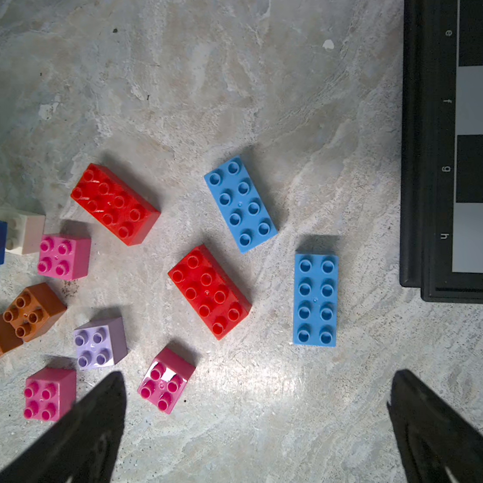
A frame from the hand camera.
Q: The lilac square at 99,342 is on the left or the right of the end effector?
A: left
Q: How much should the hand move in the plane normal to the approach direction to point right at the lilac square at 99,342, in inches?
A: 4.9 to the left / 3.9 down
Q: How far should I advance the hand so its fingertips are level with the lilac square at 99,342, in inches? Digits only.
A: 4.1
